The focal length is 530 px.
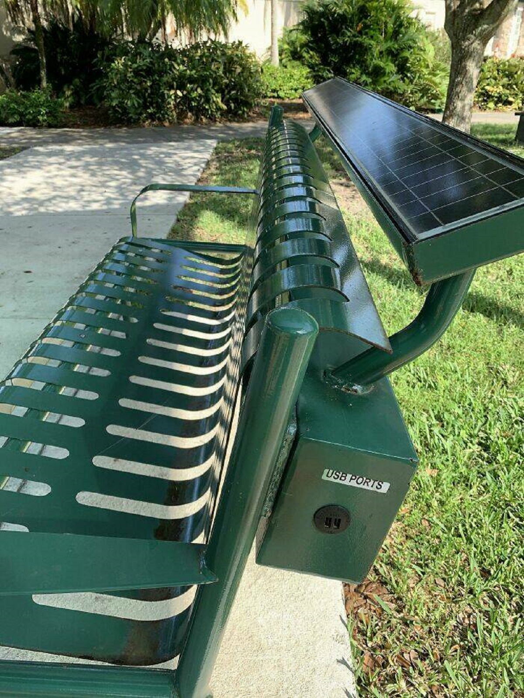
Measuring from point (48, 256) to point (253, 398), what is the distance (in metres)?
4.11

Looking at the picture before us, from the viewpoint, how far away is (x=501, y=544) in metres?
1.99

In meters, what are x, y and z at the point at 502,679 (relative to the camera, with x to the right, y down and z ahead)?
(0.71, 0.97, 1.56)

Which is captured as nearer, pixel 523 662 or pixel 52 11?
pixel 523 662

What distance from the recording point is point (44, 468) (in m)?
1.41

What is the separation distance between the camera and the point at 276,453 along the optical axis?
0.83 meters

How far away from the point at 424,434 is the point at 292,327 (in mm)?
2001

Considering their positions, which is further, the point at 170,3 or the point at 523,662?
the point at 170,3

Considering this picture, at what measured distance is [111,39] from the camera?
41.4ft

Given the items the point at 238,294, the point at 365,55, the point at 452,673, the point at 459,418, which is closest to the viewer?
the point at 452,673

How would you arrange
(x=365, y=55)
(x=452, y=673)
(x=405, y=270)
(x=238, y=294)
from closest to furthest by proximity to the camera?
(x=452, y=673)
(x=238, y=294)
(x=405, y=270)
(x=365, y=55)

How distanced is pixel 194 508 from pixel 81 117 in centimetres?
1182

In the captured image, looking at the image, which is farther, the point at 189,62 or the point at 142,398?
the point at 189,62

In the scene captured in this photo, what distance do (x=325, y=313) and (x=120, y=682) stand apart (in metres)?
0.82

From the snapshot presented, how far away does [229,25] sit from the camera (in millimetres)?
12203

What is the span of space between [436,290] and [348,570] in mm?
619

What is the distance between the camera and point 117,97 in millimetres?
10281

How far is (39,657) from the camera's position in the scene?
159 cm

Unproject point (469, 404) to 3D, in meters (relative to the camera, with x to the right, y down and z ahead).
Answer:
(1.06, 0.28, 2.72)

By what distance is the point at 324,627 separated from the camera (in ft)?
5.52

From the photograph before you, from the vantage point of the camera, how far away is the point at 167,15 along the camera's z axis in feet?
37.2

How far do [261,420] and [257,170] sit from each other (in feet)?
22.0

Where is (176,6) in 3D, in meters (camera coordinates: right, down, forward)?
(-1.73, -6.89, 10.66)
